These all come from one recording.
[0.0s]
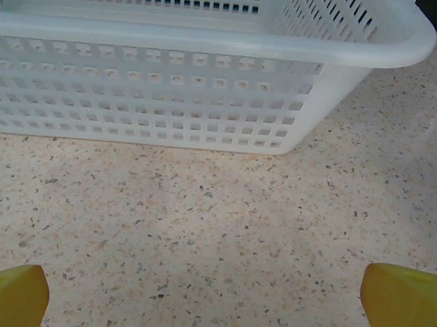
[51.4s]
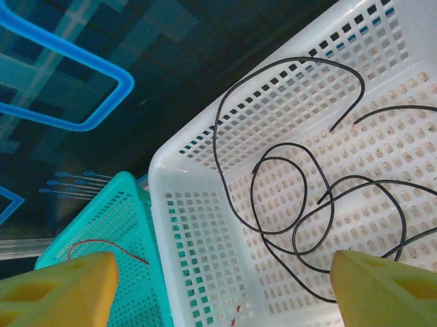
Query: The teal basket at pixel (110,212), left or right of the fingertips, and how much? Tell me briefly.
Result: 7.0 in to the left, approximately.
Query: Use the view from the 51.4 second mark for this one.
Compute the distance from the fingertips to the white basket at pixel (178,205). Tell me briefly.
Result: 9.4 in.
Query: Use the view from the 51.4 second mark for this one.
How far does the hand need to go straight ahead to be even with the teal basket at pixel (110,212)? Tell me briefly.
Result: 11.2 in.
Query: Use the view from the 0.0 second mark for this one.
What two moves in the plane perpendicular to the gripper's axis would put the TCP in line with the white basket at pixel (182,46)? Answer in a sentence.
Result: The move is 0.3 in to the left and 2.3 in up.
